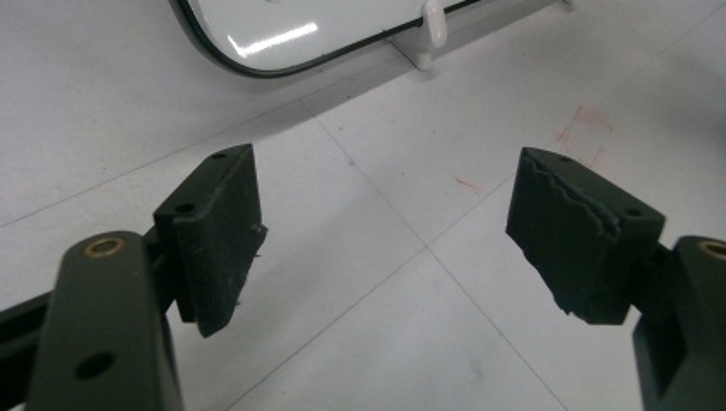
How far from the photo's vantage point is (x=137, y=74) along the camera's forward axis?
167 millimetres

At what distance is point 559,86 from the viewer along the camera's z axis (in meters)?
0.239

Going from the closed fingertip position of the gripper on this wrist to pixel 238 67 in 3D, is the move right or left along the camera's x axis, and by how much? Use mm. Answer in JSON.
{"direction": "left", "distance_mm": 52}

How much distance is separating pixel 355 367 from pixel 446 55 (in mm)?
183

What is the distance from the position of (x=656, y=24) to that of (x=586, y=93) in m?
0.154

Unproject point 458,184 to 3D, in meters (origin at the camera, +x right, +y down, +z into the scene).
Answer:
(0.046, -0.011, 0.181)

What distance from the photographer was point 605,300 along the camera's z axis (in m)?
0.081

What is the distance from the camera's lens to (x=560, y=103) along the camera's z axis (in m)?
0.231

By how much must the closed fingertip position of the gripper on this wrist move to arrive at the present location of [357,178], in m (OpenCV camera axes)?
(-0.007, -0.007, 0.060)

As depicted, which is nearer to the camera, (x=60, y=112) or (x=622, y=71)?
(x=60, y=112)

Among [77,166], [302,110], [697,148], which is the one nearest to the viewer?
[77,166]

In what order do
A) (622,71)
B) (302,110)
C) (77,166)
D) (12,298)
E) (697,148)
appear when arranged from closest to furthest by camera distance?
(12,298) < (77,166) < (302,110) < (697,148) < (622,71)

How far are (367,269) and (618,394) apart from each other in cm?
11.4

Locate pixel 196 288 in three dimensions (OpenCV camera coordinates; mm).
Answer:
(-34, 17, 76)

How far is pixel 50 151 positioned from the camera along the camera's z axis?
0.141 m

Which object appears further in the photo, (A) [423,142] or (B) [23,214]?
(A) [423,142]

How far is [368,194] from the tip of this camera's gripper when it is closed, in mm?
58

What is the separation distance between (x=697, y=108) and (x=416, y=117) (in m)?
0.231

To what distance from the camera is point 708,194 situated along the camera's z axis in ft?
0.733

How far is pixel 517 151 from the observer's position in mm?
201

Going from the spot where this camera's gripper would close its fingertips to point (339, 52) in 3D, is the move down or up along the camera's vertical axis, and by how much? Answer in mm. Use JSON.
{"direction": "up", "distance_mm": 64}

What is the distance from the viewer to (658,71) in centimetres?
28.2

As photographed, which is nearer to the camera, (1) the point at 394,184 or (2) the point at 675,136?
(1) the point at 394,184

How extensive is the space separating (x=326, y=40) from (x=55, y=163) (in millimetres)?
116

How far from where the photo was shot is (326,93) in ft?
0.615

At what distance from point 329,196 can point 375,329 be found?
58 millimetres

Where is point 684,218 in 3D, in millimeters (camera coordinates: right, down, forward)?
(181, 7, 208)
